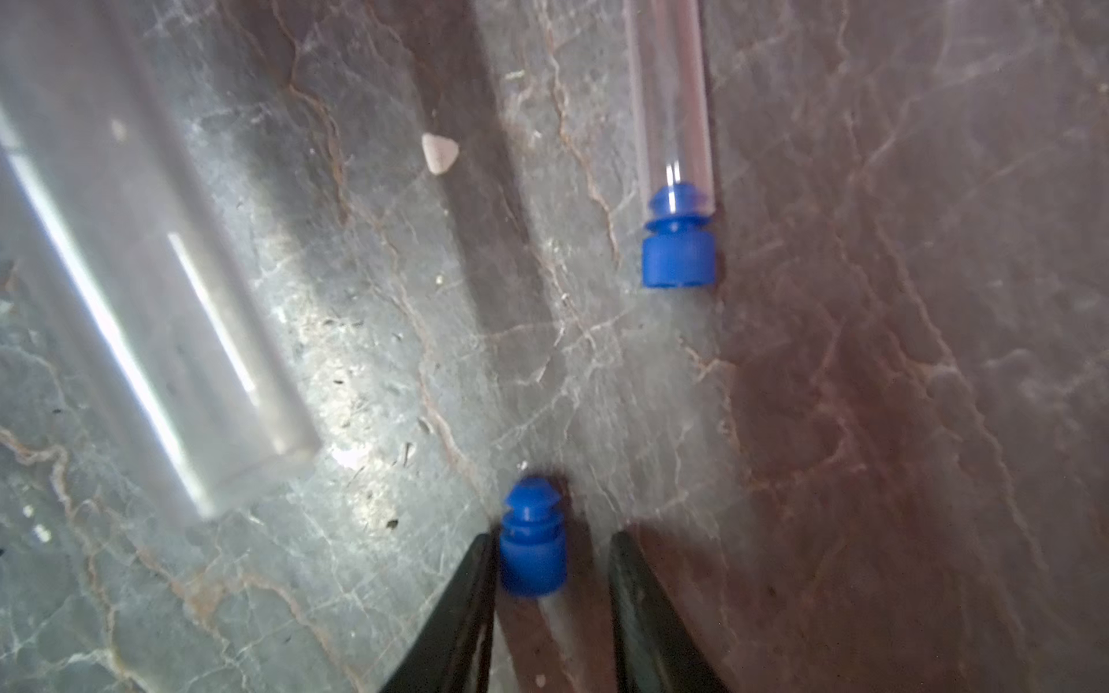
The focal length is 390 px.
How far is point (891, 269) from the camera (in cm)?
9.8
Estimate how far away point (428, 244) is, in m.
0.093
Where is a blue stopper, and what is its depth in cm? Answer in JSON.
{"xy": [533, 535], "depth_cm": 8.9}
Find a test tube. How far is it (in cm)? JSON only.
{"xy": [664, 22], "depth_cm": 9.1}
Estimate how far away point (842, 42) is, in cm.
9.4
